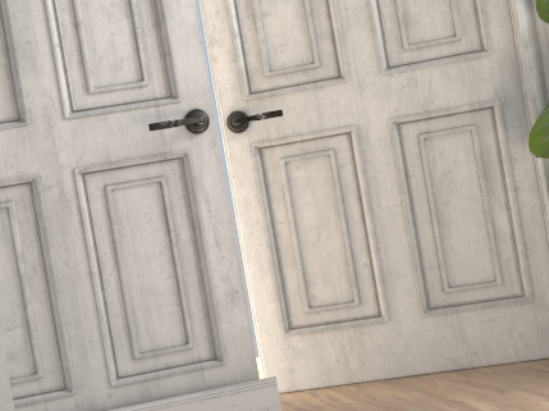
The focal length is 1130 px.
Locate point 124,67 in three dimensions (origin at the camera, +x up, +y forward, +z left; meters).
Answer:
(0.44, 3.60, 0.48)

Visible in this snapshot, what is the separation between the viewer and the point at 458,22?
156 inches

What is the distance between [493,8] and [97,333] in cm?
173

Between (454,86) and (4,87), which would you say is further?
(454,86)

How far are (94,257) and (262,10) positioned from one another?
1.13 metres

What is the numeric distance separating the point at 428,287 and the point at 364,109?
2.17 ft

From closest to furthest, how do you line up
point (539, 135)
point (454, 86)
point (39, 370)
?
point (39, 370)
point (539, 135)
point (454, 86)

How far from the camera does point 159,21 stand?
11.9ft

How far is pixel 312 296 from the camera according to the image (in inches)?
161

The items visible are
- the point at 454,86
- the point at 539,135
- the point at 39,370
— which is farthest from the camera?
the point at 454,86

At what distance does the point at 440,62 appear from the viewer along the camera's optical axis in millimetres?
3969

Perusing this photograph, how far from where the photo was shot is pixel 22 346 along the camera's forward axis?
349cm

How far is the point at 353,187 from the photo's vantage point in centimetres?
405

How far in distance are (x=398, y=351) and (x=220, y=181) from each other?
3.04 ft

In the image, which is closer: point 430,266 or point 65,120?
point 65,120

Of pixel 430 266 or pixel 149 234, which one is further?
pixel 430 266

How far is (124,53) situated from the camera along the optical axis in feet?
11.8

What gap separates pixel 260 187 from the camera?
4.06 meters

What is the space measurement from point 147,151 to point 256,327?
2.87ft

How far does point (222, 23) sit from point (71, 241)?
1036 millimetres

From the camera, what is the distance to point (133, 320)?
11.8ft

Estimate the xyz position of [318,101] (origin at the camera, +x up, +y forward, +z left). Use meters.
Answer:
(0.36, 4.03, -0.15)

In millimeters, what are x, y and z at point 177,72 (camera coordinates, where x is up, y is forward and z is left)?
(426, 3622, 312)
